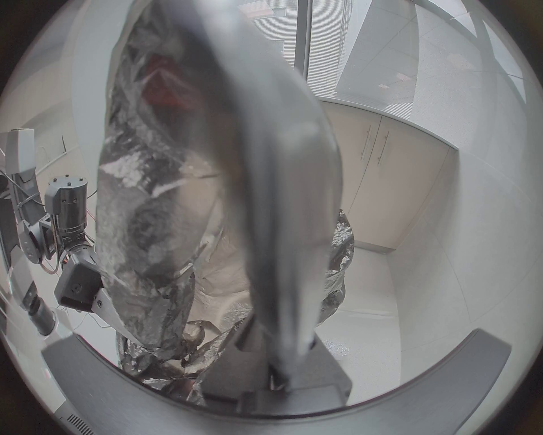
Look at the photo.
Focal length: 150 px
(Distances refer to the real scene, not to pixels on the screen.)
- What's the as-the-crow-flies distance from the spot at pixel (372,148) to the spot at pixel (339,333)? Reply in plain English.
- They're about 82 cm apart.
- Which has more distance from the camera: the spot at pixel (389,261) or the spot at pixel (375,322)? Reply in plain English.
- It's the spot at pixel (389,261).
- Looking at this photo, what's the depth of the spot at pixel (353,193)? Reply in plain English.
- Approximately 65 cm.
